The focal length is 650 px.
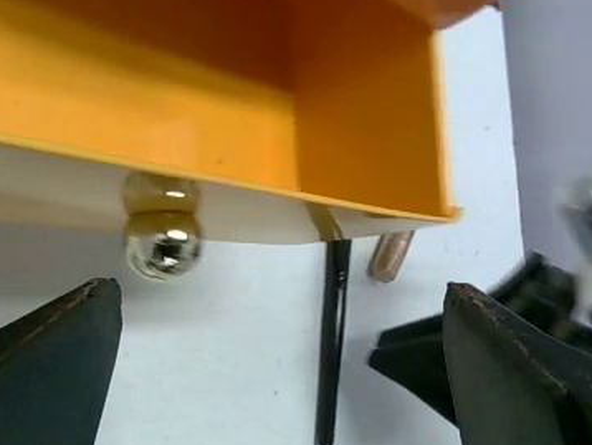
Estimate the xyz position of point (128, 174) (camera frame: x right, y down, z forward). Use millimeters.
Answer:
(-38, -11, 147)

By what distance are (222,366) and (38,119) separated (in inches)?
8.49

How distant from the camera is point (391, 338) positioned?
43.4 cm

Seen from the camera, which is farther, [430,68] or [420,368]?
[420,368]

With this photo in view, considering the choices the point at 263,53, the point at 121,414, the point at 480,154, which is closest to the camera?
the point at 263,53

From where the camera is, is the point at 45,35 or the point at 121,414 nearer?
the point at 45,35

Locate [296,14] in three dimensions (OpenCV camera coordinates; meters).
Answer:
(0.001, -0.095, 0.296)

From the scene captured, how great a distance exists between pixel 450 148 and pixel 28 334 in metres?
0.571

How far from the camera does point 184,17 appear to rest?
25.1cm

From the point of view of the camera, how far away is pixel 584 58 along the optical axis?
0.767 m

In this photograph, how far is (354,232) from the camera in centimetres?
24.9

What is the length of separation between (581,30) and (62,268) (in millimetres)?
696

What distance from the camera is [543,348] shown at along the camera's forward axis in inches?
3.95

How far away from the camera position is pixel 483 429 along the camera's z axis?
4.51 inches

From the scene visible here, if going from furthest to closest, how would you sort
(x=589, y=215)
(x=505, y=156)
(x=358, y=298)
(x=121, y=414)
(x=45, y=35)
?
(x=505, y=156) → (x=358, y=298) → (x=589, y=215) → (x=121, y=414) → (x=45, y=35)

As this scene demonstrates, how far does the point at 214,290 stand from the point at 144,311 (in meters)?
0.051

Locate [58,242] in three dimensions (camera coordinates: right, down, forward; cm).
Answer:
(-11.3, 0.9, 30.9)

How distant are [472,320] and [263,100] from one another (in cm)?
18.1

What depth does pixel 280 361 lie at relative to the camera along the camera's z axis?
415 mm

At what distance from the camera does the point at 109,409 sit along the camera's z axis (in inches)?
12.59

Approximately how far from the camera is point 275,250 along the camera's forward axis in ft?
1.389

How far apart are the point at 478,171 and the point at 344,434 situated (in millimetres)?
338

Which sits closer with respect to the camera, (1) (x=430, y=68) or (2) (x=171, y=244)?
(2) (x=171, y=244)
